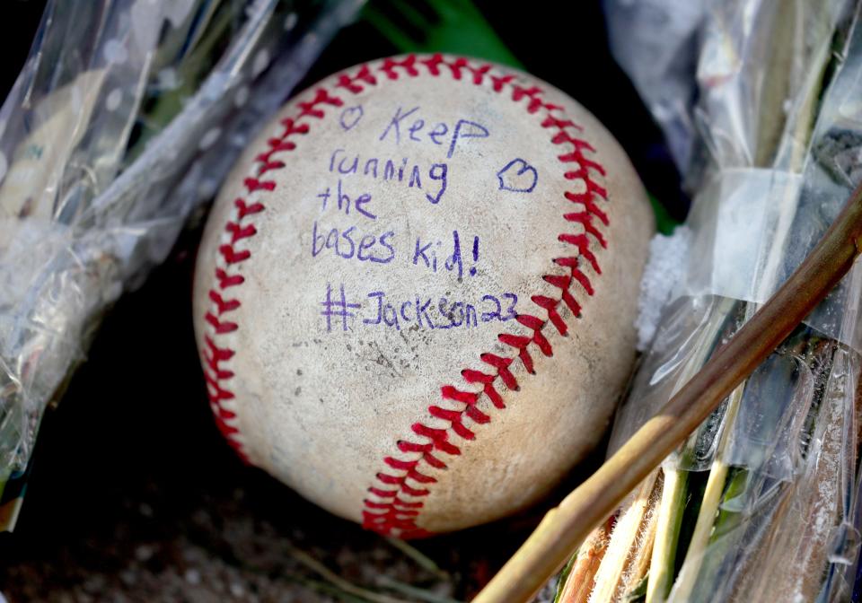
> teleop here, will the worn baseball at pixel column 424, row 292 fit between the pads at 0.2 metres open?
yes
